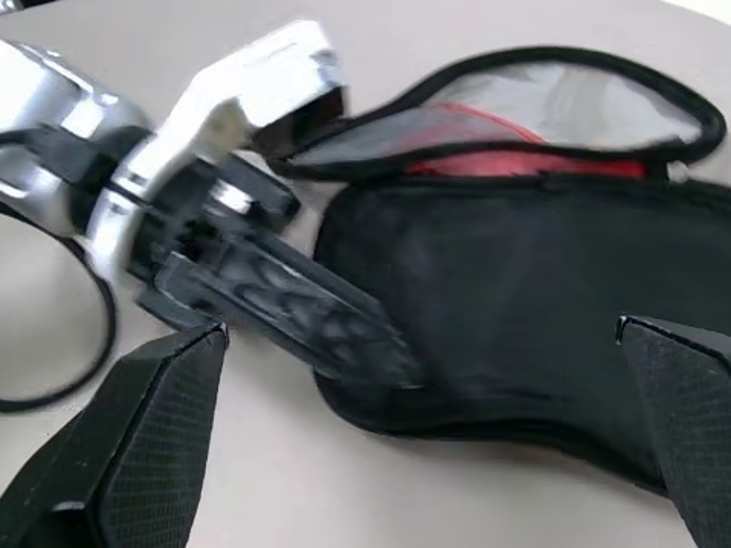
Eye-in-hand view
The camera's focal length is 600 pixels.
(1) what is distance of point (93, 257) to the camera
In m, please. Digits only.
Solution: 0.218
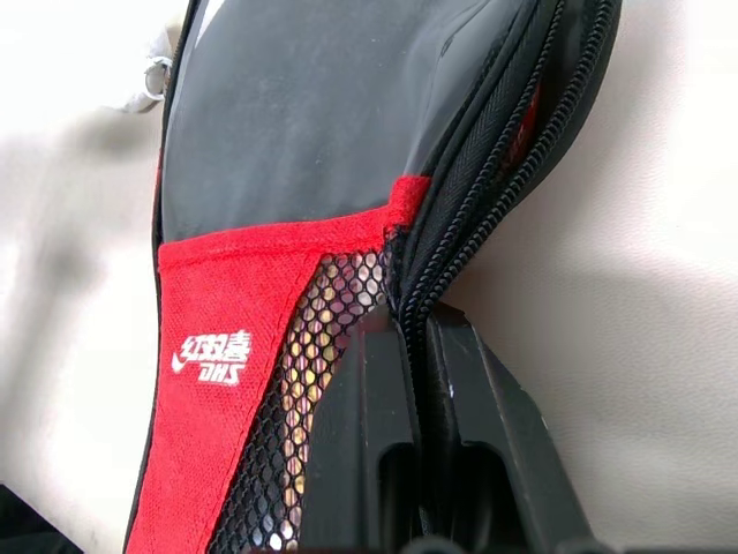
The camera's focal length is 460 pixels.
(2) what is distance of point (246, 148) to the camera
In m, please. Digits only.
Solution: 0.148
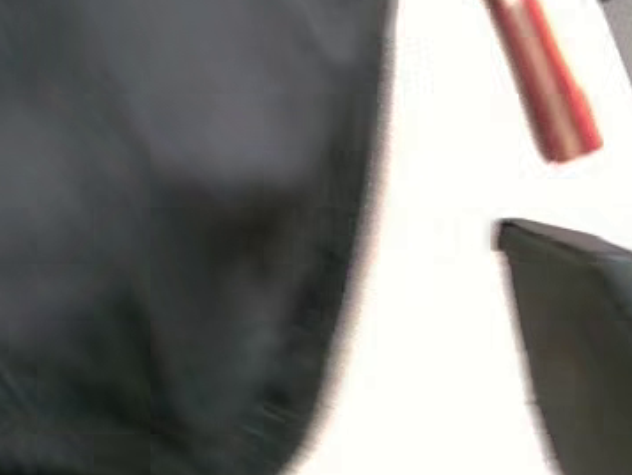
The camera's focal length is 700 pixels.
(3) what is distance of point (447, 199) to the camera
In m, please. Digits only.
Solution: 0.244
